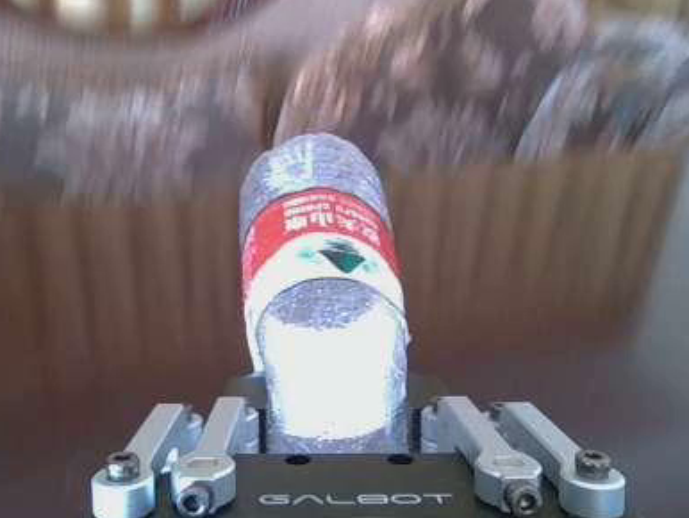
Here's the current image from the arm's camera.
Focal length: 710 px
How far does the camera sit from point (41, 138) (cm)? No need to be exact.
Estimated at 125 cm.
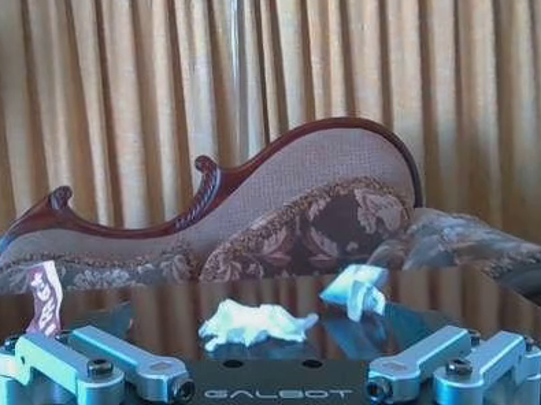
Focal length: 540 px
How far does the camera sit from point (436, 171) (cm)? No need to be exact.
Estimated at 266 cm.
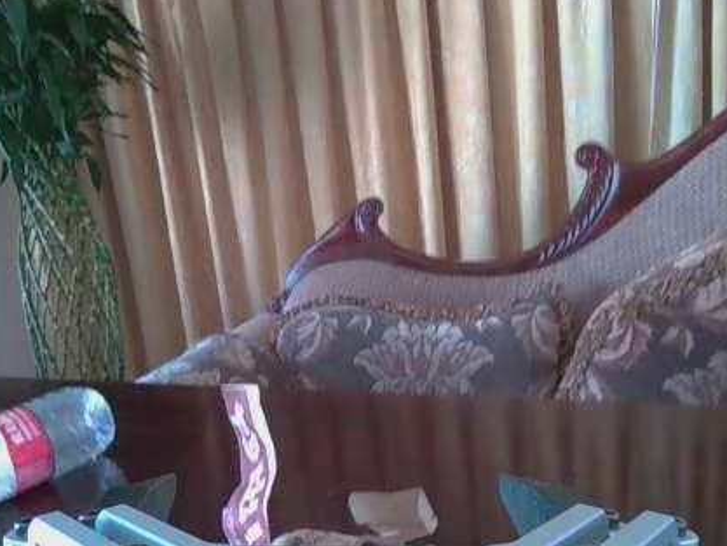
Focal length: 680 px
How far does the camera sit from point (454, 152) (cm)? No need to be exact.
Estimated at 231 cm.
